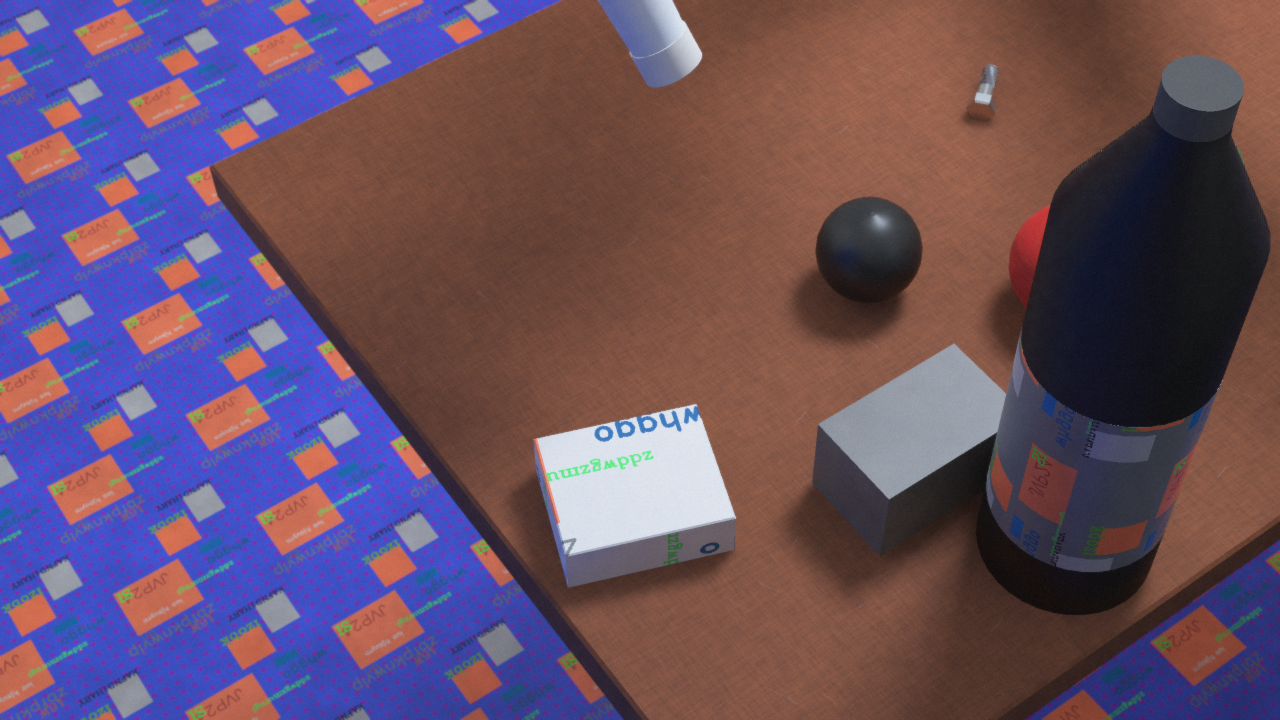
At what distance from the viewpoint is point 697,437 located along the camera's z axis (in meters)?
0.938

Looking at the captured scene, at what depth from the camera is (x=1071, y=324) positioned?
0.756 metres

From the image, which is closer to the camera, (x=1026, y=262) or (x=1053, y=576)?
(x=1053, y=576)

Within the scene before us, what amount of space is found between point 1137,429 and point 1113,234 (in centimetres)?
10.4

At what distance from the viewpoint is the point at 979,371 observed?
93.5 cm

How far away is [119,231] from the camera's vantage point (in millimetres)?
2104

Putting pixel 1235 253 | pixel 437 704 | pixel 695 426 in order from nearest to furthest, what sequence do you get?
pixel 1235 253 → pixel 695 426 → pixel 437 704

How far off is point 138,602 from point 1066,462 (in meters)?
1.209

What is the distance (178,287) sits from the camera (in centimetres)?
205.0

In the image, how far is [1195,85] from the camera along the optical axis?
68.8cm

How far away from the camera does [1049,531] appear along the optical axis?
85.8cm

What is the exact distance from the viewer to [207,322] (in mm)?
2019

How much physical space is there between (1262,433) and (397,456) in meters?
1.098

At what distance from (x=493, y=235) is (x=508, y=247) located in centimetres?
1.3

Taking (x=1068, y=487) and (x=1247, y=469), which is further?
(x=1247, y=469)

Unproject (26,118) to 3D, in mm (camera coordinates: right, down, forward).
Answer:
(-734, -289, 2219)

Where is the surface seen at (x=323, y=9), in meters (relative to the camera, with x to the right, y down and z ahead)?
(-0.398, -0.441, 2.334)
